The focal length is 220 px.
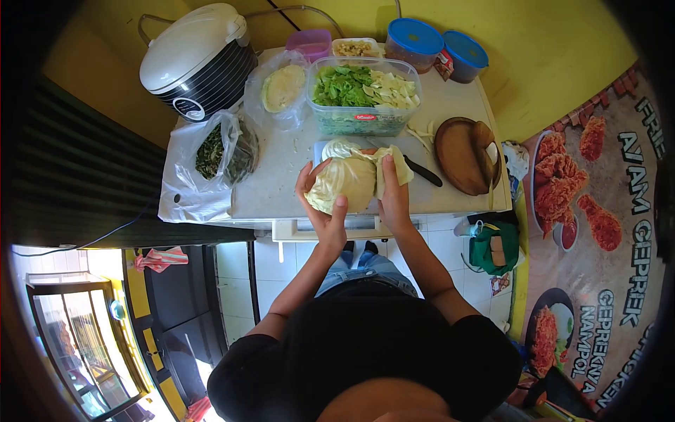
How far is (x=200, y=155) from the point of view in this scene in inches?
15.85

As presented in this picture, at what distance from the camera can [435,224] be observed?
1348mm

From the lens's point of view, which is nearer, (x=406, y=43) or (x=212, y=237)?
(x=406, y=43)

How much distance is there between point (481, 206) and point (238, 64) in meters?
0.634

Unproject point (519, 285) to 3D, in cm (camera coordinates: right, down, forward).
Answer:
(138.4, 60.7, 117.9)

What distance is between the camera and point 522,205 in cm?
121.0

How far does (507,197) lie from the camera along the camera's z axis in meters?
0.443

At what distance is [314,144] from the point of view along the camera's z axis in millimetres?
450

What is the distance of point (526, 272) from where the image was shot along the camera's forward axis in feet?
3.711

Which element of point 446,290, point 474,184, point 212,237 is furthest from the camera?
point 212,237

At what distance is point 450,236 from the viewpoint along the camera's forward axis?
1341 mm

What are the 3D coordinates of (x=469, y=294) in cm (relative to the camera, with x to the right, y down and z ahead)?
(93.5, 63.3, 129.2)

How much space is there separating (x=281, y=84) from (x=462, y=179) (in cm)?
45.5

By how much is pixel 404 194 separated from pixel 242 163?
32.1 centimetres

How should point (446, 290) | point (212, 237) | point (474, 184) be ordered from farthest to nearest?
point (212, 237) → point (474, 184) → point (446, 290)

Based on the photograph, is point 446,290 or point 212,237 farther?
point 212,237

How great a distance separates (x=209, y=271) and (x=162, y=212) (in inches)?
37.65

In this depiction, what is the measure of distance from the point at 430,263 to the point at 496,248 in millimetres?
1112

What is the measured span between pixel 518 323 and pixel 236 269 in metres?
2.173

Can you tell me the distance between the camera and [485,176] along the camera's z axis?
1.379 ft

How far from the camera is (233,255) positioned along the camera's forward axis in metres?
1.315

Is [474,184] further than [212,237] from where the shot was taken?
No

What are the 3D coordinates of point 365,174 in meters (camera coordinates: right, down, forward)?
(0.032, -0.045, 0.292)
